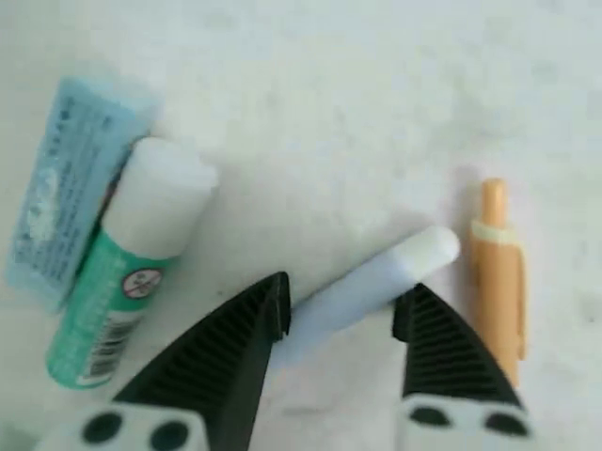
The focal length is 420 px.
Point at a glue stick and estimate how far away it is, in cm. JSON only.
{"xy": [133, 255], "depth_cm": 9.6}
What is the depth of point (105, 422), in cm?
7.3
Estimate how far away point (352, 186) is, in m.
0.107
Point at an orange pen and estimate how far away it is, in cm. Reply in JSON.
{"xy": [499, 272], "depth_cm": 10.5}
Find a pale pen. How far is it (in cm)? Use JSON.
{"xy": [376, 276], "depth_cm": 11.4}
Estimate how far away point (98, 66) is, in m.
0.098
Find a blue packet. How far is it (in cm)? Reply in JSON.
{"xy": [66, 188], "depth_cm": 9.1}
